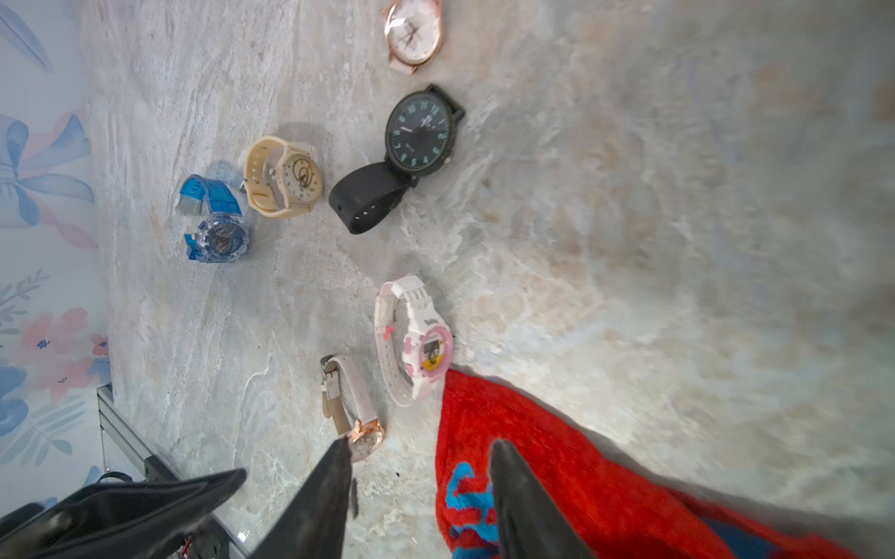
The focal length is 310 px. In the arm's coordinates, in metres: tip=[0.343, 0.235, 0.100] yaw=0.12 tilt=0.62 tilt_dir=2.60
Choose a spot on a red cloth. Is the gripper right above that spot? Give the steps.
Red cloth: at (632, 519)
Where the gripper would land: (508, 365)
Gap right in the image ≈ 0.060 m
Gap up in the image ≈ -0.055 m
Image right, in the arm's axes = (cos(yaw), sin(yaw)) = (cos(0.12), sin(0.12)) = (0.993, 0.120)
Image up, in the arm's axes = (-sin(yaw), cos(yaw)) = (-0.120, 0.993)
Move = gap right * image right + gap up * image up = 0.060 * (0.993, 0.120) + (-0.055) * (-0.120, 0.993) = (0.066, -0.047) m
Target = tip + move = (0.343, 0.235) + (0.066, -0.047) = (0.409, 0.188) m
Distance to move = sqrt(0.066^2 + (-0.047)^2) = 0.081 m
Lined up (within 0.02 m)? 0.081 >= 0.02, so no
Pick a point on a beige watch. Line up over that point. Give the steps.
Beige watch: at (296, 173)
Where the gripper would land: (508, 365)
Gap right in the image ≈ -0.133 m
Gap up in the image ≈ 0.104 m
Image right, in the arm's axes = (cos(yaw), sin(yaw)) = (cos(0.12), sin(0.12)) = (0.993, 0.120)
Image up, in the arm's axes = (-sin(yaw), cos(yaw)) = (-0.120, 0.993)
Move = gap right * image right + gap up * image up = -0.133 * (0.993, 0.120) + 0.104 * (-0.120, 0.993) = (-0.145, 0.087) m
Target = tip + move = (0.343, 0.235) + (-0.145, 0.087) = (0.198, 0.322) m
Distance to move = sqrt((-0.145)^2 + 0.087^2) = 0.169 m
Lined up before moving (within 0.02 m)? 0.169 >= 0.02, so no
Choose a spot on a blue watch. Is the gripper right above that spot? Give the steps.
Blue watch: at (219, 243)
Where the gripper would land: (508, 365)
Gap right in the image ≈ -0.230 m
Gap up in the image ≈ 0.061 m
Image right, in the arm's axes = (cos(yaw), sin(yaw)) = (cos(0.12), sin(0.12)) = (0.993, 0.120)
Image up, in the arm's axes = (-sin(yaw), cos(yaw)) = (-0.120, 0.993)
Move = gap right * image right + gap up * image up = -0.230 * (0.993, 0.120) + 0.061 * (-0.120, 0.993) = (-0.236, 0.033) m
Target = tip + move = (0.343, 0.235) + (-0.236, 0.033) = (0.107, 0.268) m
Distance to move = sqrt((-0.236)^2 + 0.033^2) = 0.238 m
Lined up (within 0.02 m)? 0.238 >= 0.02, so no
